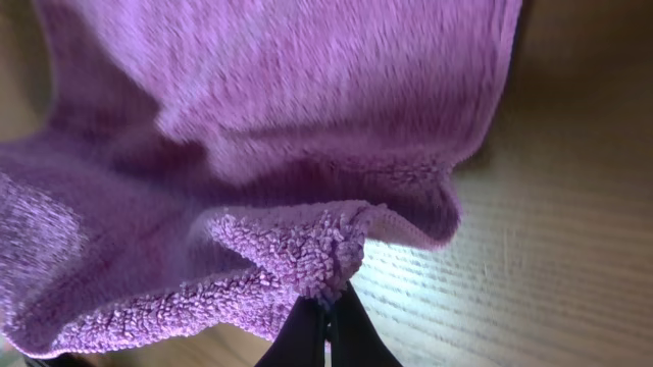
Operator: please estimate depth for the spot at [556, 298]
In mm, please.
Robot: 131 millimetres
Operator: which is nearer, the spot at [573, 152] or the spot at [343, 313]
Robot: The spot at [343, 313]
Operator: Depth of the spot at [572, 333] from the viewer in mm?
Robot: 132 millimetres
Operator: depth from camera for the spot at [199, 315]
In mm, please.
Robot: 128 millimetres
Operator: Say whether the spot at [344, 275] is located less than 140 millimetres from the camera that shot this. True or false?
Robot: True
